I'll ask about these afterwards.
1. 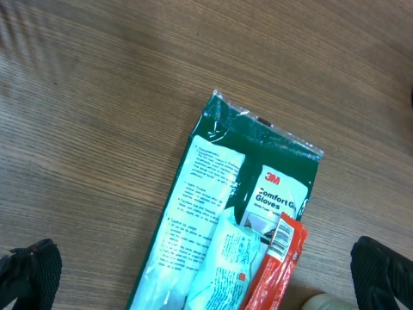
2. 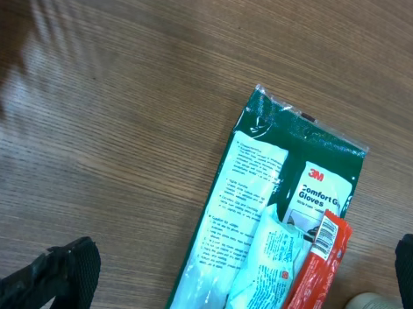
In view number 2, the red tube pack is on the right.
